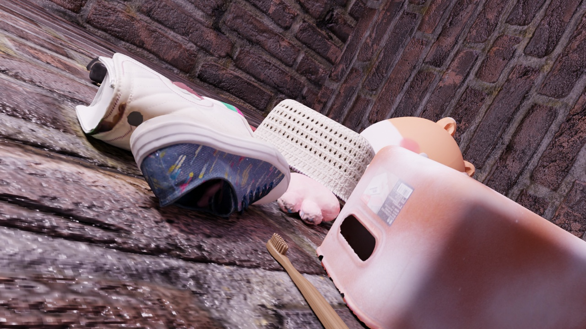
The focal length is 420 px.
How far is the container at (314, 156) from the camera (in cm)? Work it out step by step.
Edges: (267, 115), (362, 174)
Real size ≈ 21.1 cm
Size in the image = √((362 - 267)² + (174 - 115)²) = 112 px
Distance from the camera = focal length · real size / size in the image = 420 · 21.1 / 112 = 79.1 cm
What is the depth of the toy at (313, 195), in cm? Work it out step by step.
Edges: (287, 188), (338, 213)
Real size ≈ 8.6 cm
Size in the image = √((338 - 287)² + (213 - 188)²) = 57 px
Distance from the camera = focal length · real size / size in the image = 420 · 8.6 / 57 = 63.4 cm
